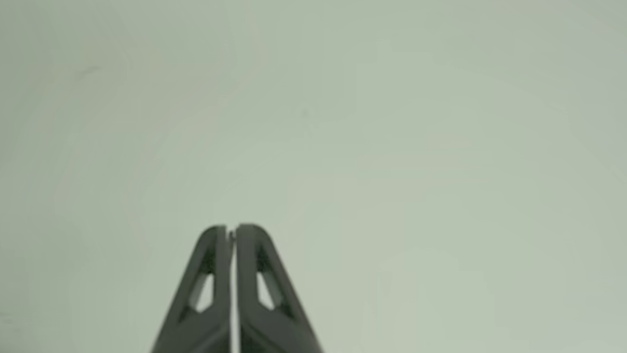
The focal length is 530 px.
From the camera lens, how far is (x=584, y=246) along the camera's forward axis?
685 millimetres

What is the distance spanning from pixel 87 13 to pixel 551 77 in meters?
0.469

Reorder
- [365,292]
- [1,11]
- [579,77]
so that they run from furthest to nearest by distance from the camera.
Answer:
[365,292] > [579,77] > [1,11]

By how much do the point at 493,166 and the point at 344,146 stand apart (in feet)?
0.546

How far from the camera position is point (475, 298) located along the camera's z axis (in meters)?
0.723

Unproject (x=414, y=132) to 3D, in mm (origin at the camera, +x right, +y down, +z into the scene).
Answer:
(105, -48, 601)

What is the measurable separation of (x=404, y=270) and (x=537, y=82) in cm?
26.8

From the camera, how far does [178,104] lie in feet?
1.810

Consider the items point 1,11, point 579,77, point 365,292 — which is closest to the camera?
point 1,11

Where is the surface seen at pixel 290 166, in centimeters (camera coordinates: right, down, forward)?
(-2.8, -1.1, 60.7)

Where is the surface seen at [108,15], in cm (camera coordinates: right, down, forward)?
(-20.2, -16.0, 49.4)

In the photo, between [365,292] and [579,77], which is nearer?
[579,77]

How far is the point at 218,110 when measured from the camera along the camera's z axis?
1.842ft

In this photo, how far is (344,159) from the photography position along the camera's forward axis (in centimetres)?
61.0

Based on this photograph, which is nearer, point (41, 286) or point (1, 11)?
point (1, 11)

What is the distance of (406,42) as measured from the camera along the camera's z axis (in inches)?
21.57

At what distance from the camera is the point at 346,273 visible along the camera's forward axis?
69.5 cm

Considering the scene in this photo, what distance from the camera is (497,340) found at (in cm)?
75.8

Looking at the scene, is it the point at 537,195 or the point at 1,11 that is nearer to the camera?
the point at 1,11

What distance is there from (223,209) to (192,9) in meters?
0.239

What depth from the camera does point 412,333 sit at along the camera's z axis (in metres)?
0.749

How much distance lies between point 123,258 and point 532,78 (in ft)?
1.673

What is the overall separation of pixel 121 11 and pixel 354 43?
0.770ft
